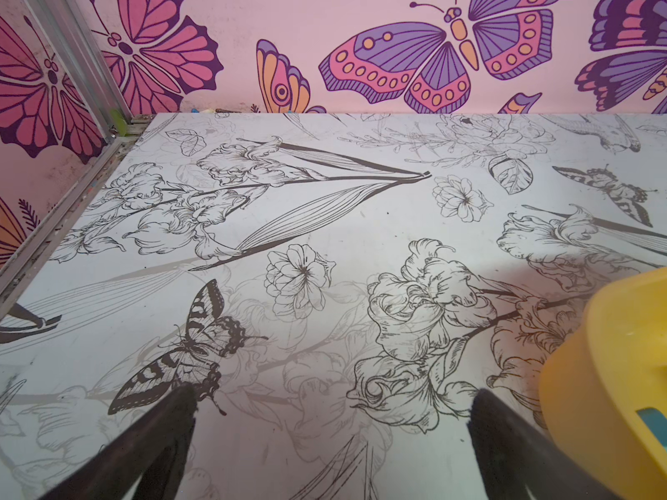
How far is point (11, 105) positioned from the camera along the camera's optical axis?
0.304 metres

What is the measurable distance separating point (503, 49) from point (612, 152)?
0.573 feet

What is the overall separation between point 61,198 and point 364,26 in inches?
16.86

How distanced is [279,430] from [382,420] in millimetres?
59

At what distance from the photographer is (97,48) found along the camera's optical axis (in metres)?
0.377

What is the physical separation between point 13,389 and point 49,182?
0.272m

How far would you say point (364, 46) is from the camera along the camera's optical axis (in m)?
0.353

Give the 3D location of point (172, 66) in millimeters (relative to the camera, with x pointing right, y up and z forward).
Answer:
(-220, 236, 386)

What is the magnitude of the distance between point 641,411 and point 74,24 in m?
0.630

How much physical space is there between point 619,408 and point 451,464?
0.082 meters

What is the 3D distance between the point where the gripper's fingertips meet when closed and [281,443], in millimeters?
87

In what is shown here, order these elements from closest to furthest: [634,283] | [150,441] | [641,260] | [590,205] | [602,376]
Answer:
[150,441] < [602,376] < [634,283] < [641,260] < [590,205]

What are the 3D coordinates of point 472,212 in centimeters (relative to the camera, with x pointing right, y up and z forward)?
(13.2, 3.3, 26.2)

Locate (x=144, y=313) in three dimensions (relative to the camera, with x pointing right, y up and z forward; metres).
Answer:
(-0.138, -0.043, 0.208)

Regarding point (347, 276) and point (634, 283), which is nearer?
point (634, 283)

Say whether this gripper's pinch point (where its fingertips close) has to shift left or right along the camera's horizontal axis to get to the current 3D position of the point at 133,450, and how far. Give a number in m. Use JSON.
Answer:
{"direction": "left", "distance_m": 0.051}

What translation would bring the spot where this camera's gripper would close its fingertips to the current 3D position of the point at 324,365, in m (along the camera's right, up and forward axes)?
(-0.008, -0.021, 0.087)

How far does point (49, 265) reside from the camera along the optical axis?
23.6cm

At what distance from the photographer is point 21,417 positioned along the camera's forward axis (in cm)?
16.8

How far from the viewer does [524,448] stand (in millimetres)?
67

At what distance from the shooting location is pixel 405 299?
208mm

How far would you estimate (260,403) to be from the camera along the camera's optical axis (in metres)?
0.171

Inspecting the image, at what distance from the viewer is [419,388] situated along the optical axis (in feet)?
0.566

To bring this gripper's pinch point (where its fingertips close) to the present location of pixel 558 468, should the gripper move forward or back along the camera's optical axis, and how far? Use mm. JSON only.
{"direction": "back", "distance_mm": 36}

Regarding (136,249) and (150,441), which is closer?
(150,441)

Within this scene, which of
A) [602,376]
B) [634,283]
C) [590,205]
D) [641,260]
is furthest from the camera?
[590,205]

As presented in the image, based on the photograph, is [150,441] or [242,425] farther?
[242,425]
